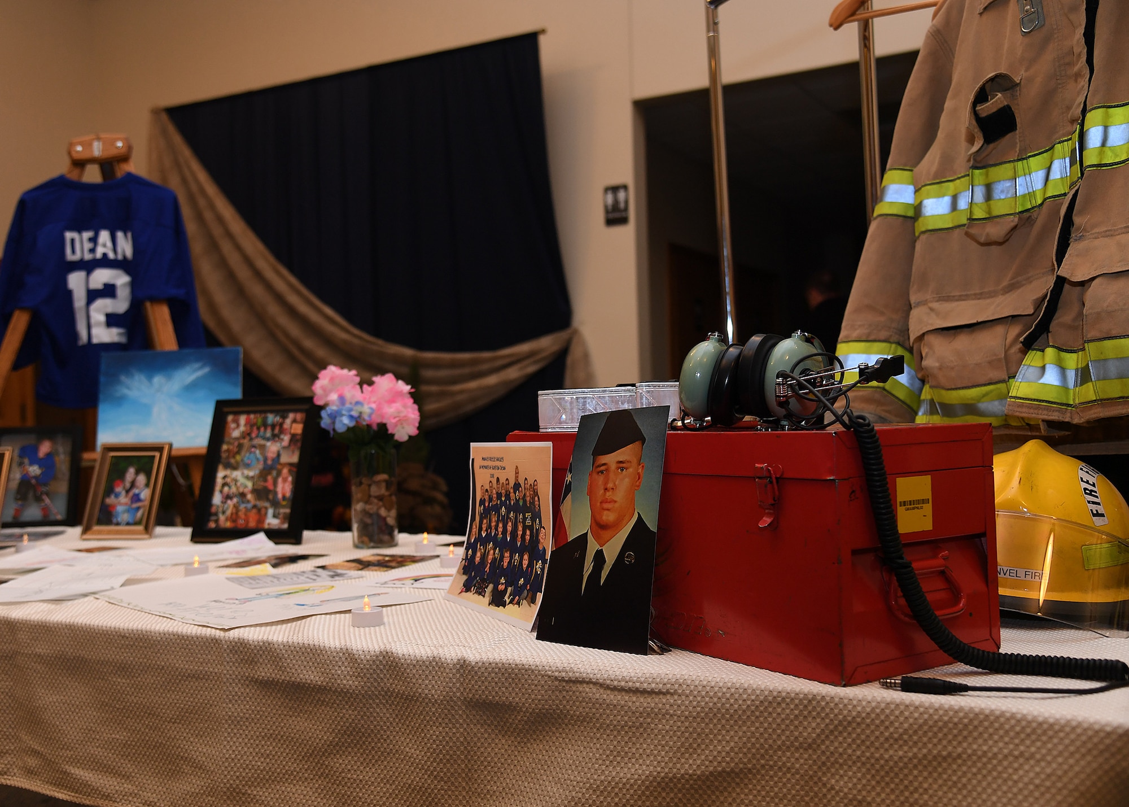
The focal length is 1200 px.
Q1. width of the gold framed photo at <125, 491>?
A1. 0.4ft

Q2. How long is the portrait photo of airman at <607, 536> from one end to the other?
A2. 0.9ft

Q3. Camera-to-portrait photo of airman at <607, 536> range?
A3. 4.5ft

